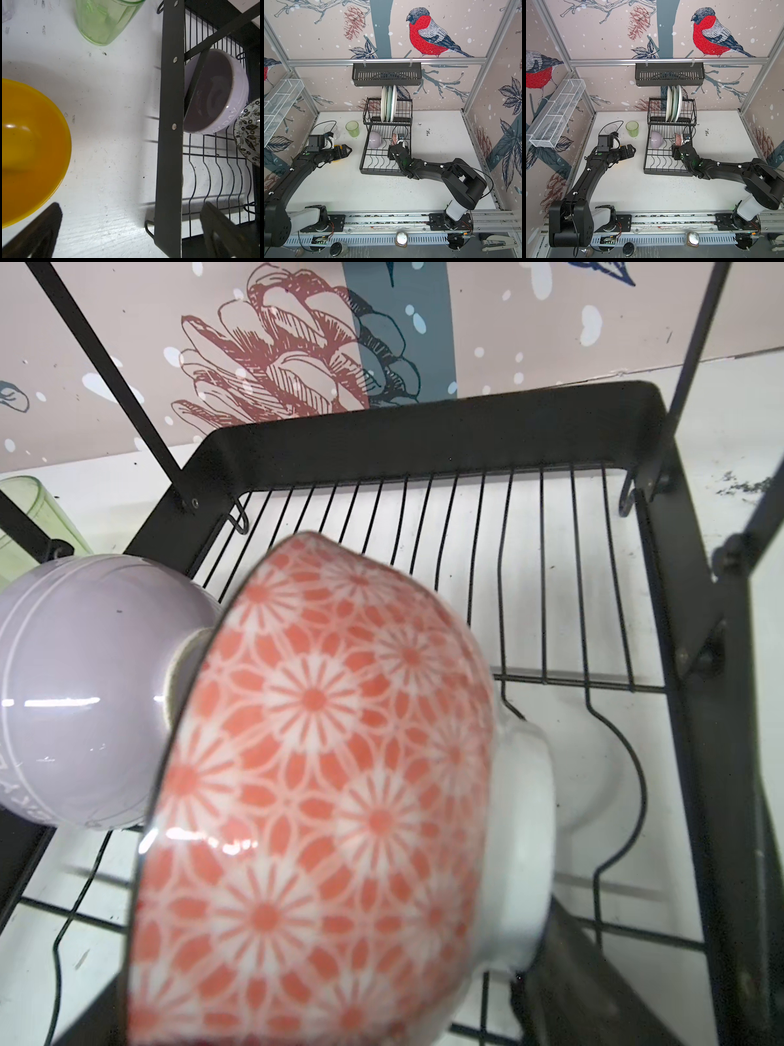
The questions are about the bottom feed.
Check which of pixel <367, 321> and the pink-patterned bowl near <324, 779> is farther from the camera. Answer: pixel <367, 321>
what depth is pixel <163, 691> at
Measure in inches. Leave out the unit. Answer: 6.0
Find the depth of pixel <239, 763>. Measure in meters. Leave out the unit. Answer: 0.060
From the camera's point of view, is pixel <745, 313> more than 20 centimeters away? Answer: Yes
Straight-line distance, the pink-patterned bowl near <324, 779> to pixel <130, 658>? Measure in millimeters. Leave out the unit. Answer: 119
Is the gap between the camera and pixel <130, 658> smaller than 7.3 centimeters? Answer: No
